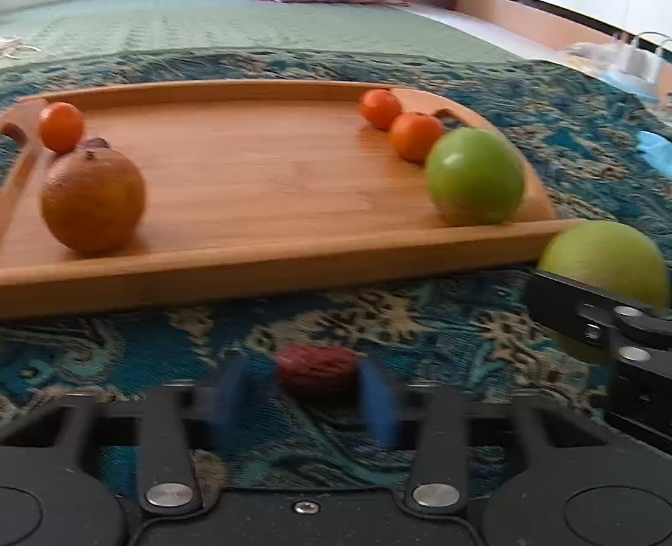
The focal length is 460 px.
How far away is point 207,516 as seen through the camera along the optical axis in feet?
0.185

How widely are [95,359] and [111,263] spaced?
1.56 inches

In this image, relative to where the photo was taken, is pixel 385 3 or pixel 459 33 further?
pixel 385 3

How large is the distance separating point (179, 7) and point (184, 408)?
46.17 inches

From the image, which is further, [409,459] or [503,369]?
[503,369]

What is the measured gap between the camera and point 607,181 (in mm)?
380

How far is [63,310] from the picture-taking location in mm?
167

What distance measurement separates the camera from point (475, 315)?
0.215m

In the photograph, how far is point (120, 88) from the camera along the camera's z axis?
1.100 ft

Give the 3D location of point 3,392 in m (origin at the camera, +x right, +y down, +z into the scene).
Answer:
(-0.126, 0.048, 0.136)

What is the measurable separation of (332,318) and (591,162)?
0.360 meters

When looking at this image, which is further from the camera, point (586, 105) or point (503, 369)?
point (586, 105)

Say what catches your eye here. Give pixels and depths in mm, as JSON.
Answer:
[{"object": "rug", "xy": [4, 357], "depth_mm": 148}, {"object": "tray", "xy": [248, 173], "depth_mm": 276}, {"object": "apple", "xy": [474, 175], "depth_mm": 229}, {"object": "date", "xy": [316, 368], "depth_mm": 155}]

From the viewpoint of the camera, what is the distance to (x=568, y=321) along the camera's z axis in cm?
13.9

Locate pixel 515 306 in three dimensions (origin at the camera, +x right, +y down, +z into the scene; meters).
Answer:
(0.093, 0.018, 0.224)

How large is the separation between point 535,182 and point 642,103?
0.590 meters

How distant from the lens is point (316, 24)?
2.785ft

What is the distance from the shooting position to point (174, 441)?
0.247 feet
